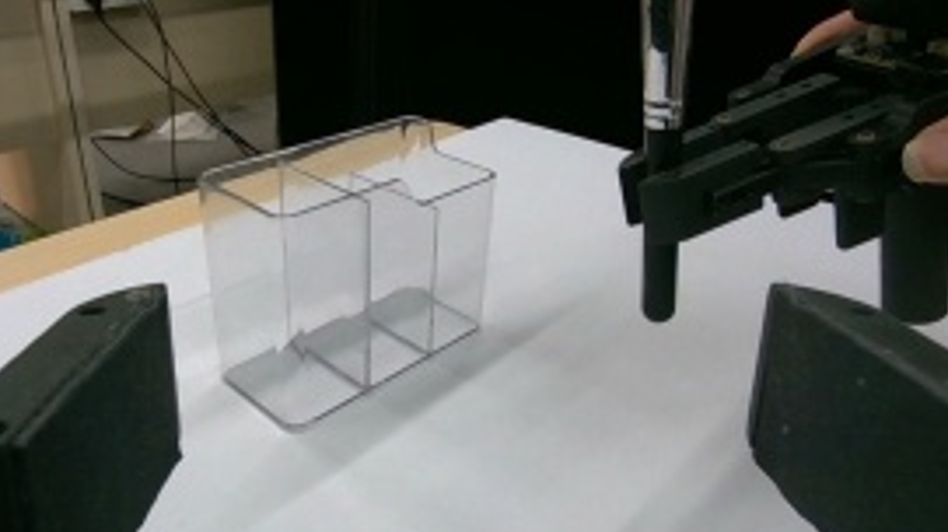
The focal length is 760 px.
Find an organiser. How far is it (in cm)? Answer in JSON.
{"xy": [351, 215], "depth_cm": 29.9}
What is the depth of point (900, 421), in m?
0.08
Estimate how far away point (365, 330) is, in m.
0.33
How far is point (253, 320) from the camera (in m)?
0.32
